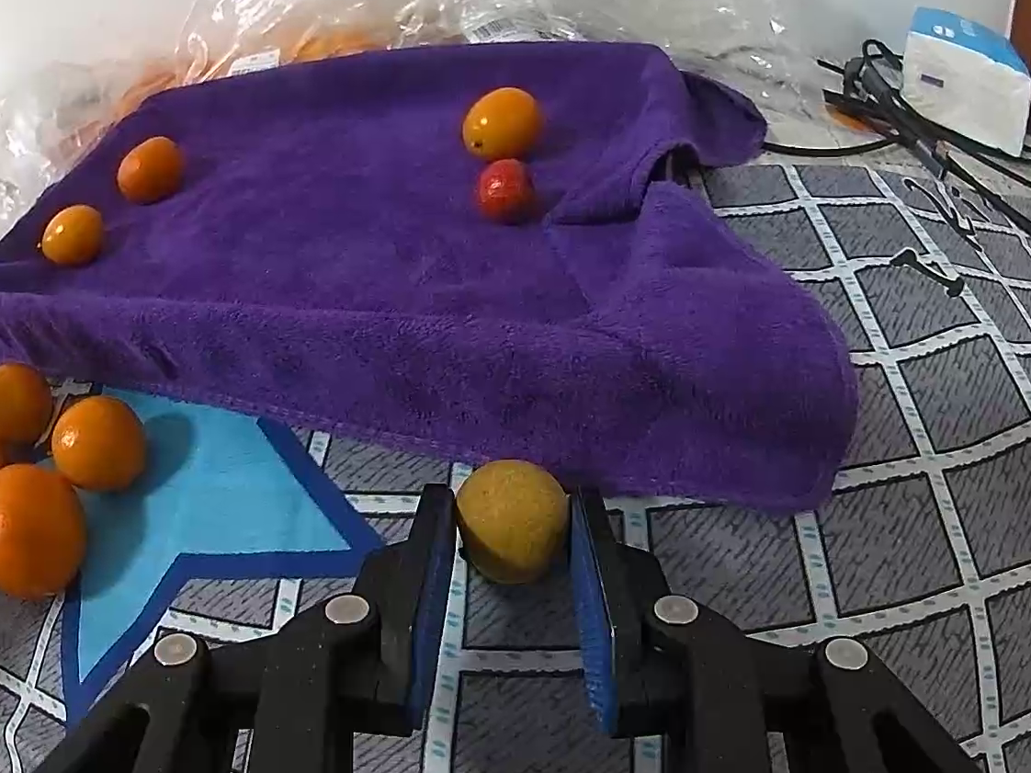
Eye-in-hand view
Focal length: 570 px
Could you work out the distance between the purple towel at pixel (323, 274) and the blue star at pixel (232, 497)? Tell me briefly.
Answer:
About 8.9 cm.
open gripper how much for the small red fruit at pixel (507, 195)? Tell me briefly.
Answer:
About 2.0 cm across.
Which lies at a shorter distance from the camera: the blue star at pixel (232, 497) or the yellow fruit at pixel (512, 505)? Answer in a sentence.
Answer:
Pretty sure it's the yellow fruit.
